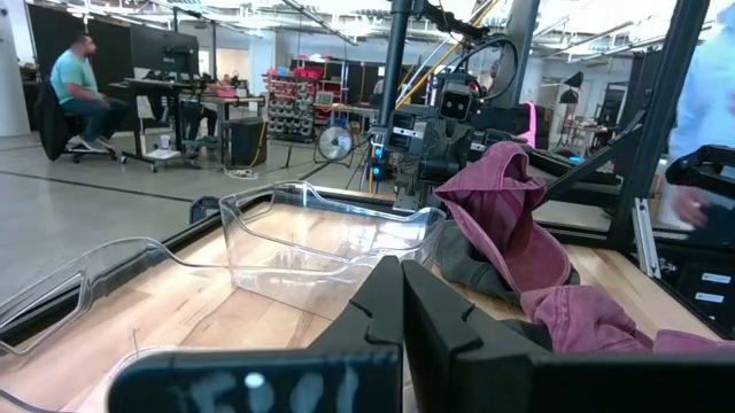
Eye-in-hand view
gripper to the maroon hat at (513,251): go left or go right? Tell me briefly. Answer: Right, judging by the image.
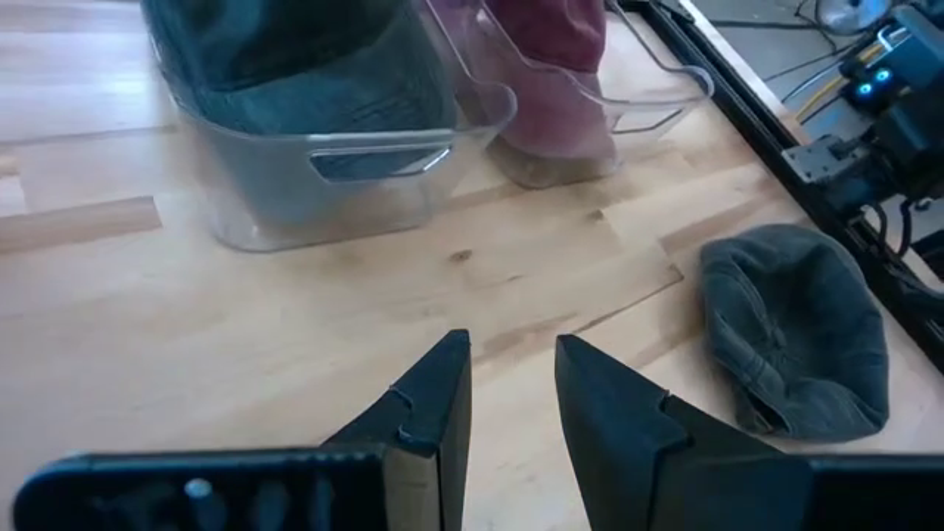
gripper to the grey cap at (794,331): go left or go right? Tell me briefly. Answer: Right, judging by the image.
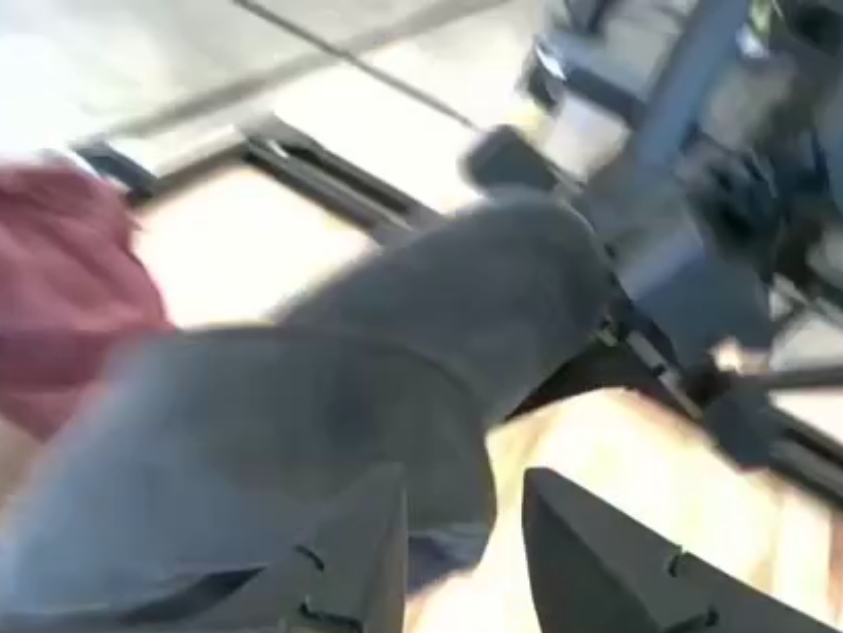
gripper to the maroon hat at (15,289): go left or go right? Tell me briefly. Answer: Left, judging by the image.
